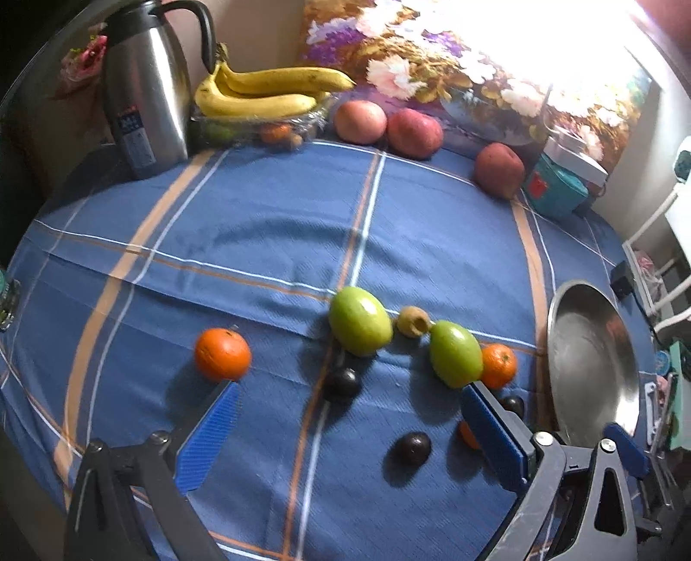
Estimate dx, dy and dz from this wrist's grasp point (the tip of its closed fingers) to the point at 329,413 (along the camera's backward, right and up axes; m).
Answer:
(-0.038, -0.013, -0.039)

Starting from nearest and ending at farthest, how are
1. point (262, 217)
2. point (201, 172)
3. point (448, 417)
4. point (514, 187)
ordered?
point (448, 417), point (262, 217), point (201, 172), point (514, 187)

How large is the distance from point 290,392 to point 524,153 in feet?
1.53

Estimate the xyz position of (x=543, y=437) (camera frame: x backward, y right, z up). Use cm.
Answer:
(-6.1, 6.4, -4.4)

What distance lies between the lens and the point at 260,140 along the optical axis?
27.8 centimetres

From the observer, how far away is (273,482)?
0.14 metres

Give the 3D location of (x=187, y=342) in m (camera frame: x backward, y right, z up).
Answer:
(-0.173, -0.123, -0.030)

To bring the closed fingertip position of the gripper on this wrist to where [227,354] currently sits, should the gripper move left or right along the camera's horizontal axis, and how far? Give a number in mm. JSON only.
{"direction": "left", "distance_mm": 74}

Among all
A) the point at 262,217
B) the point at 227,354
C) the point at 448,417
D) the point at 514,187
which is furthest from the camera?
the point at 514,187

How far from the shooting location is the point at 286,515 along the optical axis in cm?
12.9

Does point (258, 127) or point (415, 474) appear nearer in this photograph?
point (415, 474)

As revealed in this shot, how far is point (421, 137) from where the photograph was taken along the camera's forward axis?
280mm

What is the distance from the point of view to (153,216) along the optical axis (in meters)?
0.22

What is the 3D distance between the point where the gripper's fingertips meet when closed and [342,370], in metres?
0.03

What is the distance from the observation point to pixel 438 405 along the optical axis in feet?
0.59

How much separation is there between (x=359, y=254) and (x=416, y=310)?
0.239ft

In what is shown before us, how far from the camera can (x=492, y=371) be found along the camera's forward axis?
0.17 meters

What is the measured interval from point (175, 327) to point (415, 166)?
32.2 cm

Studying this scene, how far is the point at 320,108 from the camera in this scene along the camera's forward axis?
0.825 feet

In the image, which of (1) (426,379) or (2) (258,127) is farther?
(2) (258,127)

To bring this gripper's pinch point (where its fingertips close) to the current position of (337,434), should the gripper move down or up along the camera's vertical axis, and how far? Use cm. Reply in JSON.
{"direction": "down", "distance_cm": 5.3}

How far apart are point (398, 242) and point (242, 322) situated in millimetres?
153

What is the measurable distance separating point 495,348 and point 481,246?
12.1 cm

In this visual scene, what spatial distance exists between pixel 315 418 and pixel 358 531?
8.9cm

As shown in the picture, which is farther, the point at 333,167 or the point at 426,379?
the point at 333,167

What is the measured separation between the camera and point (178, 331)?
175 mm

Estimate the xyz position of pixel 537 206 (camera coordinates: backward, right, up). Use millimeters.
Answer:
(-315, 290, 150)
